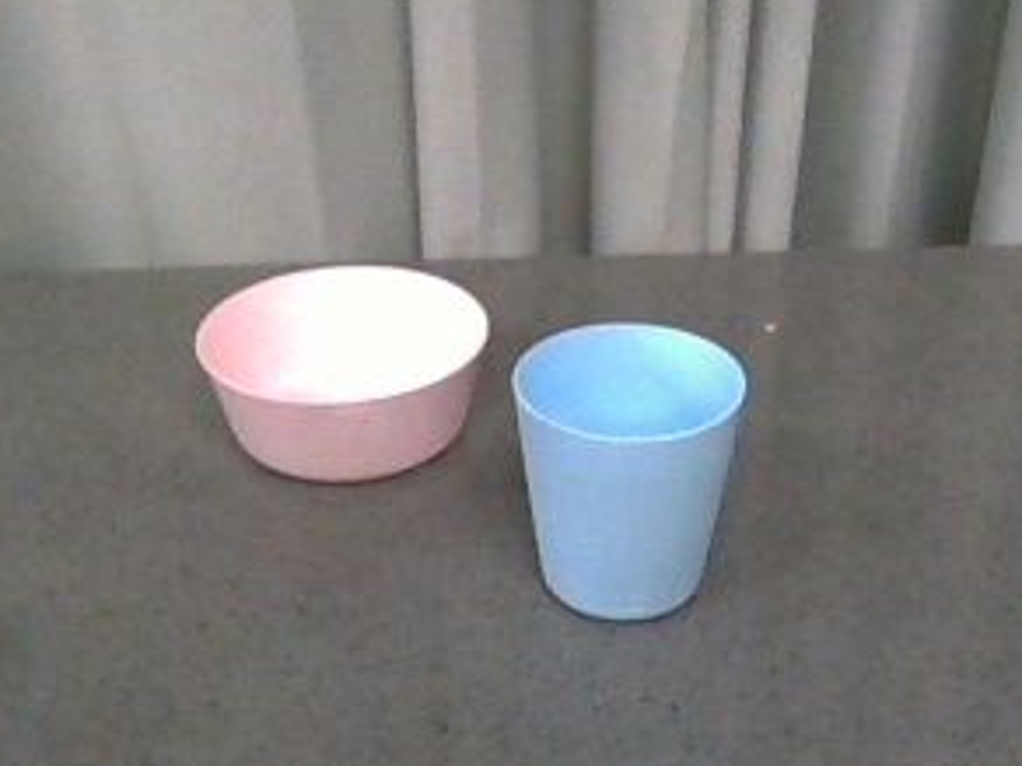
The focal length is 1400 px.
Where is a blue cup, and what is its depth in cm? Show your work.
Position in the image: (624, 403)
Edge pixels: (630, 327), (630, 620)
Apparent size = 620 - 327 = 293 px
True size ≈ 10.5 cm
Distance from the camera = focal length * true size / apparent size = 1400 * 10.5 / 293 = 50.2 cm
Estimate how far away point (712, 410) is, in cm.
47.7
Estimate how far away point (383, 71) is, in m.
0.70
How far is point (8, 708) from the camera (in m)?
0.45
